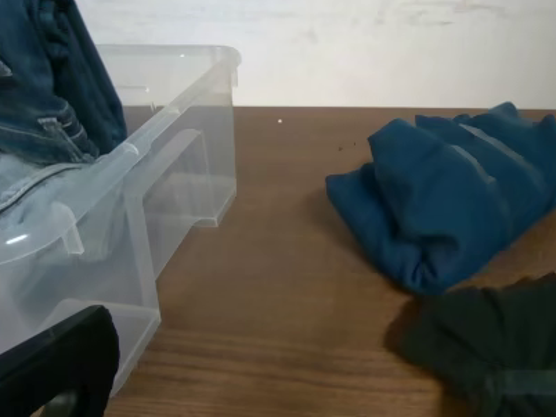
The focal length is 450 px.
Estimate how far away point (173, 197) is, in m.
0.328
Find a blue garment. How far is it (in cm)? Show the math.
Position in the image: (466, 175)
Edges: (414, 126), (505, 246)
Apparent size = sqrt((505 - 414)^2 + (246 - 126)^2) = 151 px
Actual size ≈ 10.9 cm
Distance from the camera = focal length * actual size / apparent size = 450 * 10.9 / 151 = 32.5 cm
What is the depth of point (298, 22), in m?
0.573
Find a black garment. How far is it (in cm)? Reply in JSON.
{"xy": [486, 331], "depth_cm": 25.6}
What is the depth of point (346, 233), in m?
0.385
